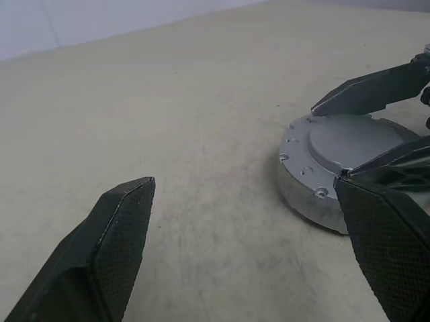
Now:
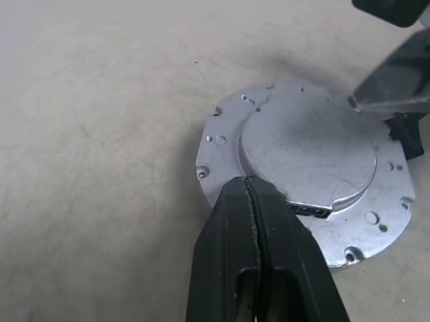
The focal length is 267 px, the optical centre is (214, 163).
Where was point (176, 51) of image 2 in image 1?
[262, 97]
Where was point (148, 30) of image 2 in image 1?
[241, 86]
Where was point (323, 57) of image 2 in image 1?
hidden
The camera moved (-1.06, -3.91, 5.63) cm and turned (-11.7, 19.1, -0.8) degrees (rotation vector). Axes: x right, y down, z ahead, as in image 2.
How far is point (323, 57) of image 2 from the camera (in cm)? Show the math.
Same point in image 1: hidden, so can't triangulate
Estimated depth ≈ 23.6 cm
